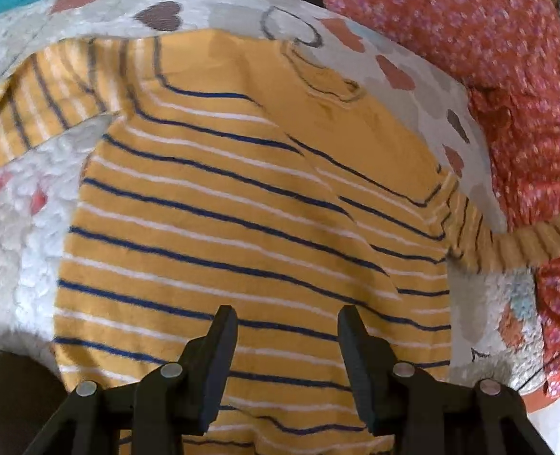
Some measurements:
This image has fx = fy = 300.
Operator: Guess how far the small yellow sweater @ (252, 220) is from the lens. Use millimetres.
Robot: 232 millimetres.
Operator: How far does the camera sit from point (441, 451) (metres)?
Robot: 0.043 metres.
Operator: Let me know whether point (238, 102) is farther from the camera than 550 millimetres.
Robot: No.
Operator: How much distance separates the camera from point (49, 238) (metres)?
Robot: 0.181 metres.
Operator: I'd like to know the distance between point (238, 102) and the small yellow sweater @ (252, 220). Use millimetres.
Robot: 122 millimetres.
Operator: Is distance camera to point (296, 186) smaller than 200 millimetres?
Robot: No.
